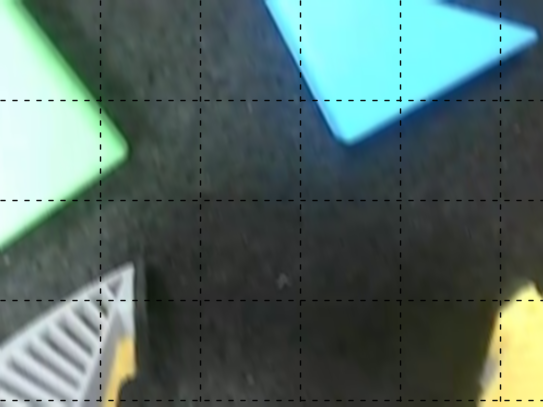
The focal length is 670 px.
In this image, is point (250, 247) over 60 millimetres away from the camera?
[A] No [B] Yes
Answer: [B] Yes
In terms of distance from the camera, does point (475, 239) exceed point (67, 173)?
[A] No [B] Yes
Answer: [B] Yes
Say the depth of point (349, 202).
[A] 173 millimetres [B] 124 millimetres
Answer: [B] 124 millimetres
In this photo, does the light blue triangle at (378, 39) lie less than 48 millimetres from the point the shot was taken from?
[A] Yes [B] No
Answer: [B] No
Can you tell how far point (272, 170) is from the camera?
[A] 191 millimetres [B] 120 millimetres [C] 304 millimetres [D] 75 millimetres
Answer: [B] 120 millimetres
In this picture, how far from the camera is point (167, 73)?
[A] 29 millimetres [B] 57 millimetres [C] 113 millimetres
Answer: [C] 113 millimetres
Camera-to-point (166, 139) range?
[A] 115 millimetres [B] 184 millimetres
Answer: [A] 115 millimetres
